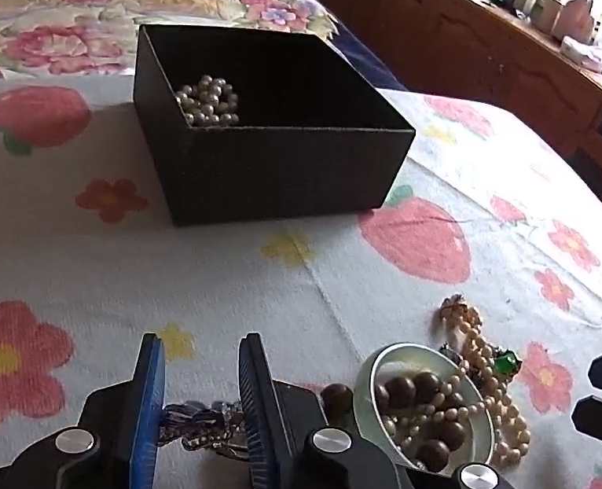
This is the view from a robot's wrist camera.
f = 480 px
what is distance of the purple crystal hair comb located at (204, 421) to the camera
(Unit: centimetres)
Estimated at 11.7 centimetres.
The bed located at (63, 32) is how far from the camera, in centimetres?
95.9 centimetres from the camera.
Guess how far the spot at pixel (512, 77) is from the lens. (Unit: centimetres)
138.5 centimetres or so.
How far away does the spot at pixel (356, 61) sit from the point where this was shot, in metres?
It's roughly 1.235 metres from the lens.
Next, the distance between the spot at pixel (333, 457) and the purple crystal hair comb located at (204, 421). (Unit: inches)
That's roughly 2.1 inches.
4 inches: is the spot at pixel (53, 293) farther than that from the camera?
yes
